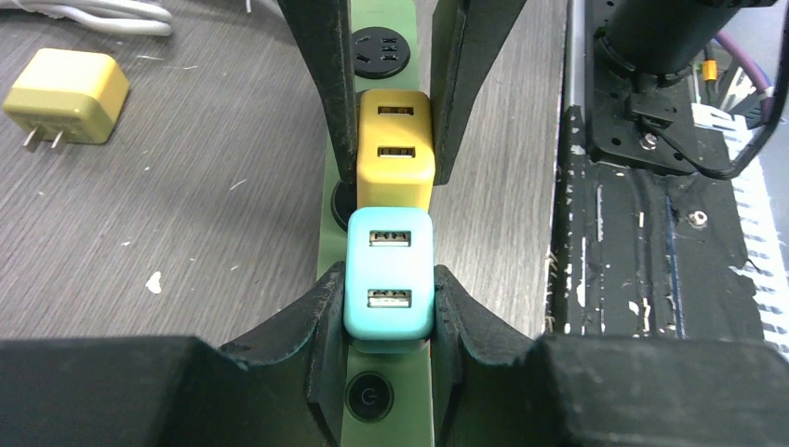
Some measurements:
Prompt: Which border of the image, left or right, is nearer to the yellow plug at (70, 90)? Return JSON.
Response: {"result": "left"}

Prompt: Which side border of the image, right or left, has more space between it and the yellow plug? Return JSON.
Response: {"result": "right"}

